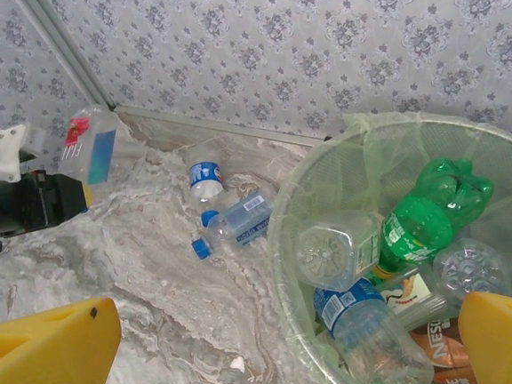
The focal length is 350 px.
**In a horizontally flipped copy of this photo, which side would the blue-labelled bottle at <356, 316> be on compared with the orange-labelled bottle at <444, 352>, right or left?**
Right

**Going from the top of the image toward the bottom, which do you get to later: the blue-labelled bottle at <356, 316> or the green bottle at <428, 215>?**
The blue-labelled bottle

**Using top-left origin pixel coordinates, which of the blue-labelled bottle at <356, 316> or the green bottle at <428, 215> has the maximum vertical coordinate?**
The blue-labelled bottle

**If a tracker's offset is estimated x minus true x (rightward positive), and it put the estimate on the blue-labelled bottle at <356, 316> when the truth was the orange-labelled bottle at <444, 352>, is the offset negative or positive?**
Negative

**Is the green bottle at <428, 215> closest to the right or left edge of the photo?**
Right

